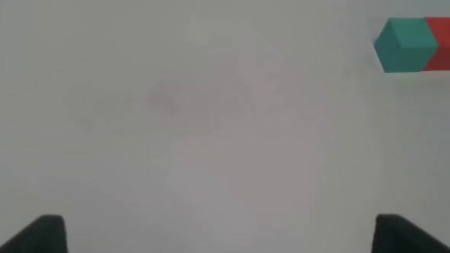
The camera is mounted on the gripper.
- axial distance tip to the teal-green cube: 34.1 centimeters
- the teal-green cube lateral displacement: 19.0 centimeters right
